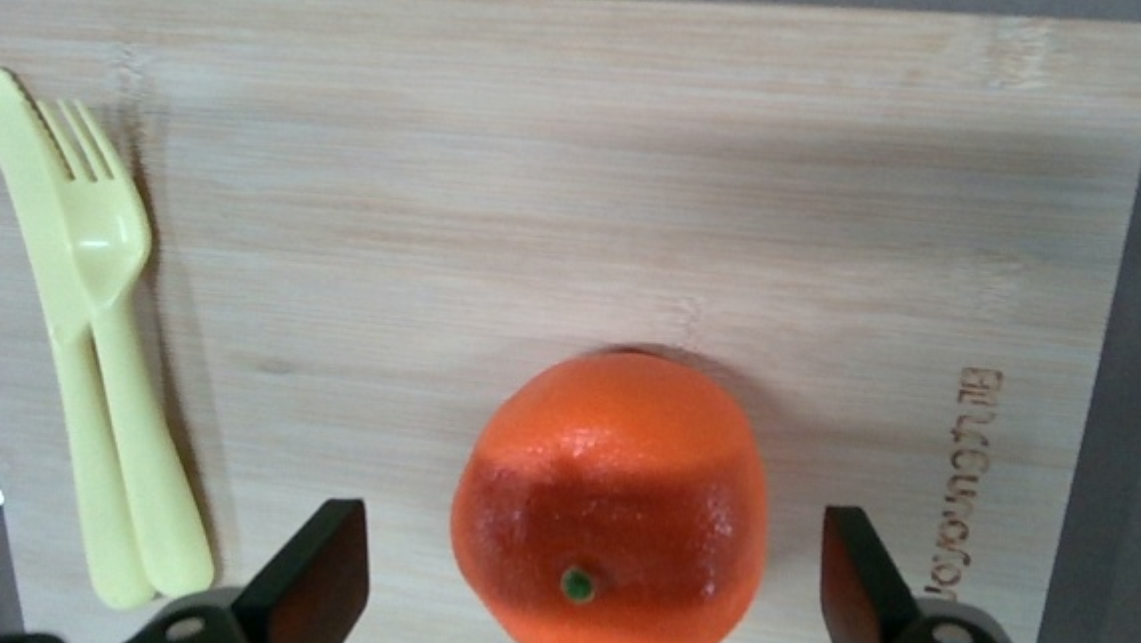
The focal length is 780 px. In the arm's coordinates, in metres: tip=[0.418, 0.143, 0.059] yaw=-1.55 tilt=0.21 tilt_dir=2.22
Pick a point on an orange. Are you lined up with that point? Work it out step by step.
Orange: pixel (609, 506)
Going straight down, the gripper lands at: (595, 548)
Gap right in the image ≈ 0.004 m
Gap up in the image ≈ 0.010 m
Image right, in the arm's axes = (cos(yaw), sin(yaw)) = (cos(-1.55), sin(-1.55)) = (0.021, -1.000)
Image up, in the arm's axes = (-sin(yaw), cos(yaw)) = (1.000, 0.021)
Move = gap right × image right + gap up × image up = 0.004 × (0.021, -1.000) + 0.010 × (1.000, 0.021) = (0.010, -0.004) m
Goal = tip + move = (0.418, 0.143) + (0.010, -0.004) = (0.428, 0.139) m
Distance to move = √(0.010² + (-0.004)²) = 0.011 m
Lined up (within 0.02 m)? 0.011 < 0.02, so yes
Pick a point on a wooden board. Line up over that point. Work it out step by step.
Wooden board: pixel (423, 196)
Going straight down, the gripper lands at: (595, 548)
Gap right in the image ≈ -0.056 m
Gap up in the image ≈ 0.068 m
Image right, in the arm's axes = (cos(yaw), sin(yaw)) = (cos(-1.55), sin(-1.55)) = (0.021, -1.000)
Image up, in the arm's axes = (-sin(yaw), cos(yaw)) = (1.000, 0.021)
Move = gap right × image right + gap up × image up = -0.056 × (0.021, -1.000) + 0.068 × (1.000, 0.021) = (0.067, 0.057) m
Goal = tip + move = (0.418, 0.143) + (0.067, 0.057) = (0.485, 0.200) m
Distance to move = √(0.067² + 0.057²) = 0.088 m
Lined up before the move (within 0.02 m)? 0.088 ≥ 0.02, so no
